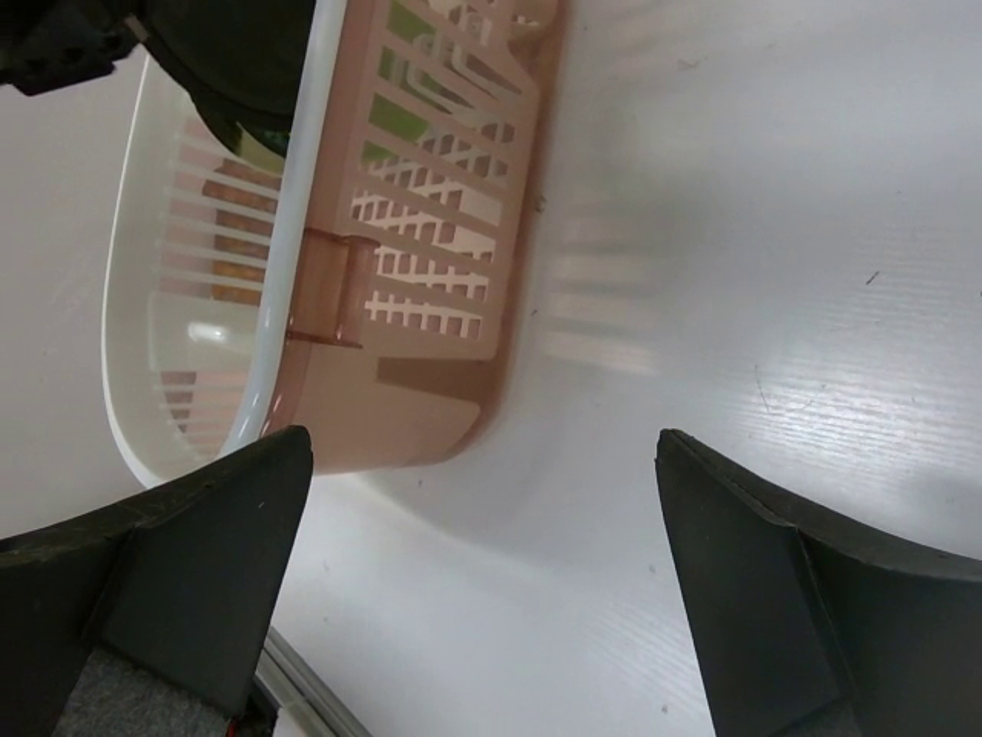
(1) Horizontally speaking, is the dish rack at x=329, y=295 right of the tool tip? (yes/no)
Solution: No.
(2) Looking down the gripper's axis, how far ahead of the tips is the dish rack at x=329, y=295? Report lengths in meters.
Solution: 0.097 m.
